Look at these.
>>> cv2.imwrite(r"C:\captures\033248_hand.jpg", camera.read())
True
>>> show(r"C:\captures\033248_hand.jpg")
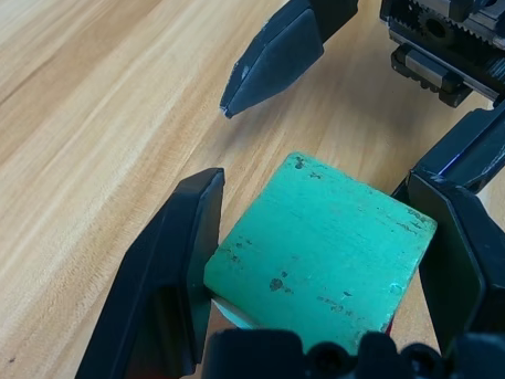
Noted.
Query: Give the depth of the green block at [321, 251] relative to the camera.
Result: Approx. 3.7 inches
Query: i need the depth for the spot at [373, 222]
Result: Approx. 3.8 inches
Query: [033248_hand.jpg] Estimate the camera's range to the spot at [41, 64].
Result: Approx. 10.3 inches
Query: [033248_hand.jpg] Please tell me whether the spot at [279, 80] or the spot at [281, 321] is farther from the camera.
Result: The spot at [279, 80]
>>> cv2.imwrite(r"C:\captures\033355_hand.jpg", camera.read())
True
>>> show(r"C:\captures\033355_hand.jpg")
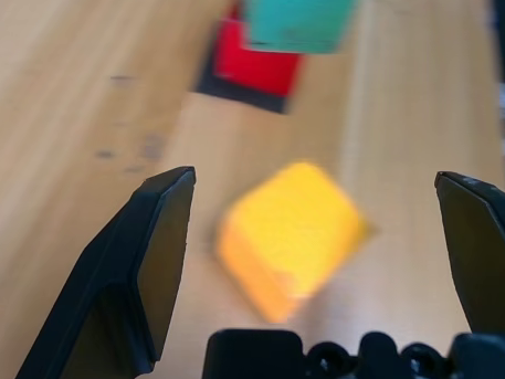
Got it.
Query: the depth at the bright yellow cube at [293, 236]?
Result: Approx. 5.6 inches
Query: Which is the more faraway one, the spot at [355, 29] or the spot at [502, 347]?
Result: The spot at [355, 29]
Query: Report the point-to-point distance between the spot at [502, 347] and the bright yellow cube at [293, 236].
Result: Approx. 3.2 inches
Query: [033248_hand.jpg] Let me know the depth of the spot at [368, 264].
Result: Approx. 3.6 inches
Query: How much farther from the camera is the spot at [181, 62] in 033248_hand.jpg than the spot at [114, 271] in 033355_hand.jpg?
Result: 7.1 inches
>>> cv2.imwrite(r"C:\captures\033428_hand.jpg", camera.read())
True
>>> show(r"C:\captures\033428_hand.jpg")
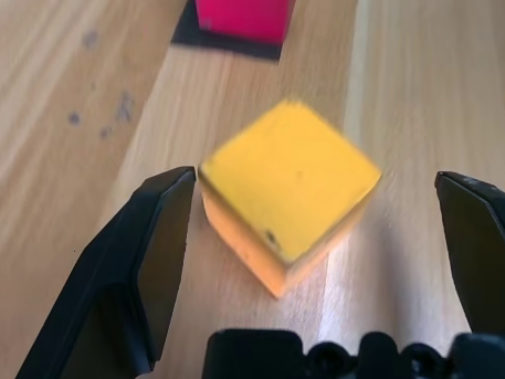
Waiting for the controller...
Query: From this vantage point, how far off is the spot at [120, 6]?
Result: Approx. 7.9 inches
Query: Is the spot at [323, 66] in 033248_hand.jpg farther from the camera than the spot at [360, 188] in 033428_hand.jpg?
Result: Yes
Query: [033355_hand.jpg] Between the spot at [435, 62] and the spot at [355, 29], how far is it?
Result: Approx. 2.1 inches
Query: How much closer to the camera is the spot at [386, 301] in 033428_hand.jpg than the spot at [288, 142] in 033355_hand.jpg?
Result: 2.7 inches
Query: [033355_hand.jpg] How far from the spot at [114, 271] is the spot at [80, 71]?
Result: Approx. 6.2 inches
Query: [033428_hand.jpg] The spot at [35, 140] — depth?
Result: Approx. 6.5 inches
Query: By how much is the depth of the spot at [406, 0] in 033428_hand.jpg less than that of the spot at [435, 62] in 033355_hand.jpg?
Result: 1.7 inches
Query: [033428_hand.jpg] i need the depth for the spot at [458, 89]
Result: Approx. 7.2 inches
